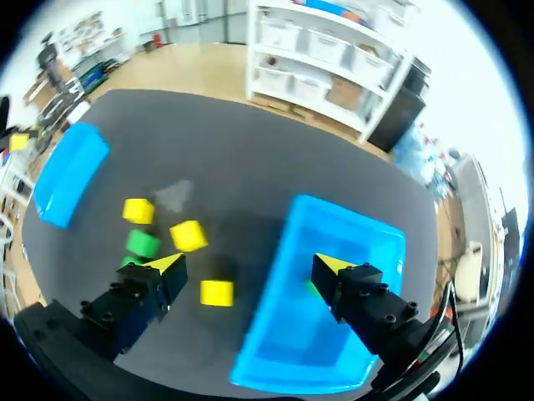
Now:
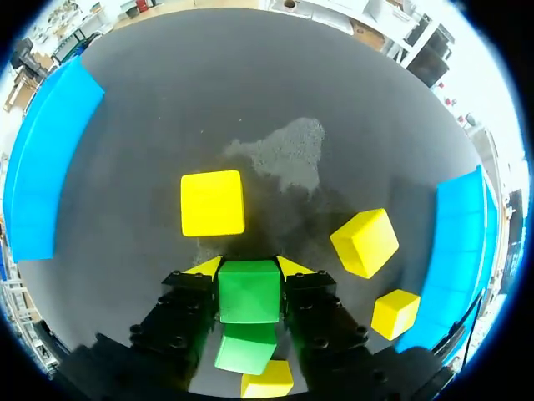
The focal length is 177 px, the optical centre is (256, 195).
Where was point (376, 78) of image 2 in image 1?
[248, 149]
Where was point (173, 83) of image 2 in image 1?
[141, 158]
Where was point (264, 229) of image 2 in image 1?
[155, 225]
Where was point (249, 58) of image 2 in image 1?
[174, 147]
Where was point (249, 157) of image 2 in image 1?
[158, 198]
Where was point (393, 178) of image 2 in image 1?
[225, 211]
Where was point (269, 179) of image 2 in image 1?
[162, 207]
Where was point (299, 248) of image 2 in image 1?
[166, 236]
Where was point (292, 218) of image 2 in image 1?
[166, 223]
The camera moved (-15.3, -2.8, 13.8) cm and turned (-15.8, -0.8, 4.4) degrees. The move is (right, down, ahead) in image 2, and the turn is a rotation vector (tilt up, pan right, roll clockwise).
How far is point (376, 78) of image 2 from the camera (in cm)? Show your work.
In image 1: (248, 149)
Lens distortion: too large to triangulate
Estimated depth ≈ 13.0 cm
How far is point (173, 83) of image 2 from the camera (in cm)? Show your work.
In image 1: (141, 158)
Lens distortion: too large to triangulate
Estimated depth ≈ 12.3 cm
